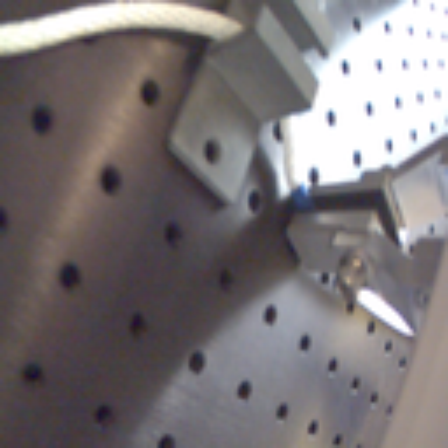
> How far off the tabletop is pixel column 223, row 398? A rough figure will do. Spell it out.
zero millimetres
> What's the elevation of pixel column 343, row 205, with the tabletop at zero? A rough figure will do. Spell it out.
twenty-six millimetres
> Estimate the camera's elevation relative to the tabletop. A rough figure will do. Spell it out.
one hundred five millimetres
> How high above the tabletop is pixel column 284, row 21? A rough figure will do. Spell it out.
nineteen millimetres
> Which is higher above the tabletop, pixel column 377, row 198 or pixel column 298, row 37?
pixel column 377, row 198
